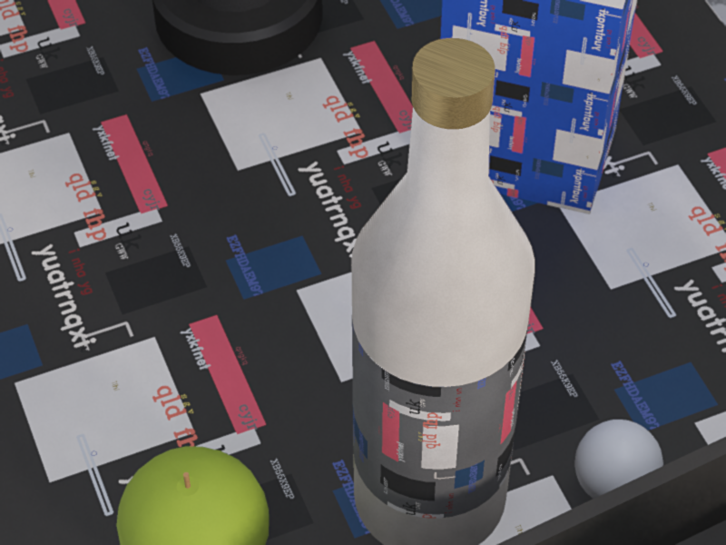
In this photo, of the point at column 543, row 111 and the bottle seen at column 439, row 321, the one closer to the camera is the bottle seen at column 439, row 321.
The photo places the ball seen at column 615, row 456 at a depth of 33 in.
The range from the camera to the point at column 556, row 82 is 36 in.
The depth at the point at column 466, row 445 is 31 in.
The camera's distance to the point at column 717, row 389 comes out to 36 in.
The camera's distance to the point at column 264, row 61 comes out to 41 in.
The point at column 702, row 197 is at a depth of 39 in.
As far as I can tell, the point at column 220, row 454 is 32 in from the camera.
